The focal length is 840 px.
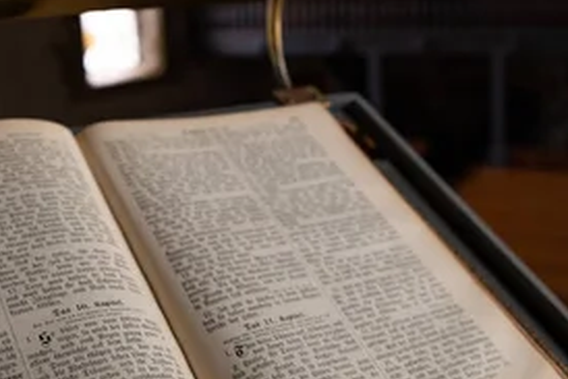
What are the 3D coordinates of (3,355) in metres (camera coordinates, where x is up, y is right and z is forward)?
(-0.16, -0.26, 0.81)

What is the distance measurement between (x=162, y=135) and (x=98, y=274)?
0.30 m

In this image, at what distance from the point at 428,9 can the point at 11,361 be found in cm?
628

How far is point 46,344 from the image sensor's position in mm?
821

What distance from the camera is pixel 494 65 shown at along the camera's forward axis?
6.58m

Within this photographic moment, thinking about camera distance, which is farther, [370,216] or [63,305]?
[370,216]

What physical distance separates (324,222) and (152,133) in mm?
271

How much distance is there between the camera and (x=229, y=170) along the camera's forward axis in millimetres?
1140

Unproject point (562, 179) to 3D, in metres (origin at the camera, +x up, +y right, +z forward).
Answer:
(0.06, 1.68, 4.99)

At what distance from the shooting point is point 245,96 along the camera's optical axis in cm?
922

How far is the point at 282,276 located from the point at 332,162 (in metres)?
0.27

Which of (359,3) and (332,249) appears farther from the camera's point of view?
(359,3)

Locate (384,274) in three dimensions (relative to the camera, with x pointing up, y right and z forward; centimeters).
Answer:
(-11, 13, 105)

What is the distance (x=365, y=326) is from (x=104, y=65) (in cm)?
663

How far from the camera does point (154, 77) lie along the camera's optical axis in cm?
762

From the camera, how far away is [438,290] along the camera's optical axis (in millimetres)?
1052

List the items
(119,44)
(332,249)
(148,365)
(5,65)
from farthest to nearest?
(119,44)
(5,65)
(332,249)
(148,365)

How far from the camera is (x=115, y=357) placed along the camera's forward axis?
0.83 metres

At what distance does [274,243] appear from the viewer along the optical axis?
41.1 inches

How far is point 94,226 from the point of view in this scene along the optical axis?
97cm

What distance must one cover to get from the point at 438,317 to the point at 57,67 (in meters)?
6.10

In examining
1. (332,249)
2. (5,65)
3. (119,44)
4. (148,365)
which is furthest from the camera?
(119,44)

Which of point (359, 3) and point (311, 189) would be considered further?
point (359, 3)
